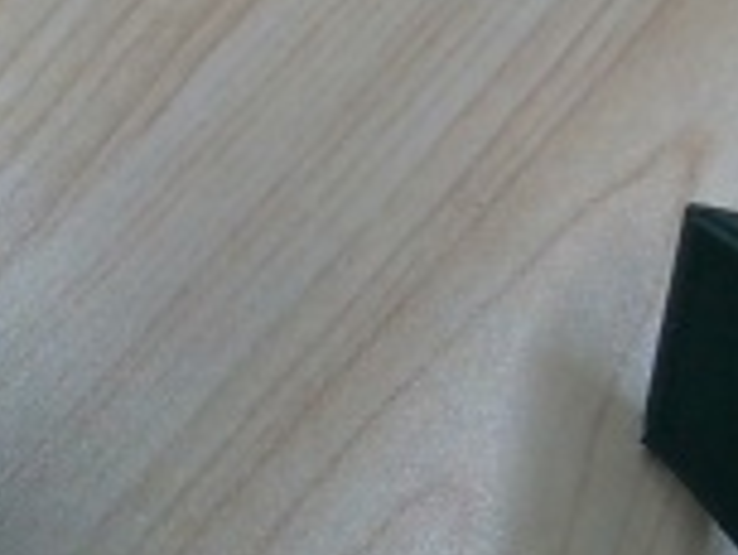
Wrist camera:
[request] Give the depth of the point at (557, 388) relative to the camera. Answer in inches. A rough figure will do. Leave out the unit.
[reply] 4
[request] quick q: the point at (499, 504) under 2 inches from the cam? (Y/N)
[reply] N
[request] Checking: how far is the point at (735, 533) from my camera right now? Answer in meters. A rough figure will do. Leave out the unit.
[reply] 0.09
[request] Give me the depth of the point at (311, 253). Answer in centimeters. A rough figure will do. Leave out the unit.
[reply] 11
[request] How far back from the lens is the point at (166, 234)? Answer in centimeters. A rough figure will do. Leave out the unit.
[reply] 11
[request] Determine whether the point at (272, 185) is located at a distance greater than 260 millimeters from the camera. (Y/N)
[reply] N
